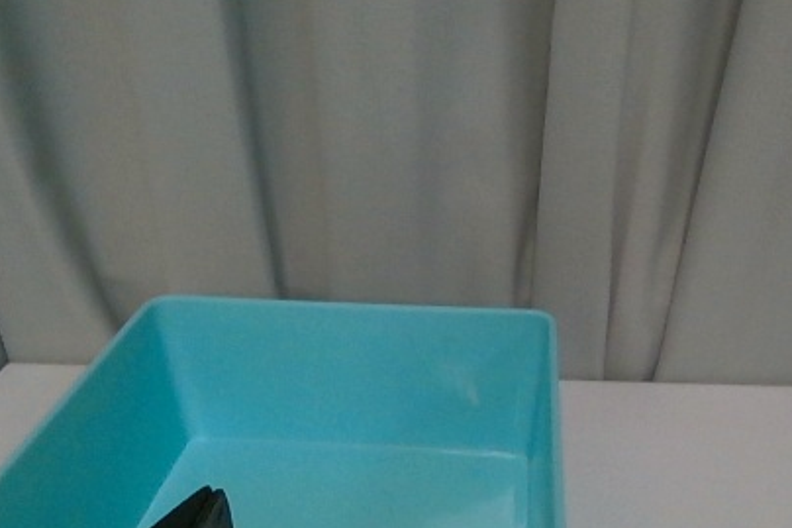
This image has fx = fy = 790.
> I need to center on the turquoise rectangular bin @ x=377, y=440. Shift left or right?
Left.
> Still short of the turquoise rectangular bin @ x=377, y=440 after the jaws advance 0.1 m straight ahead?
Yes.
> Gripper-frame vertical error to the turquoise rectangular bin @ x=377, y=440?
0.240 m down.
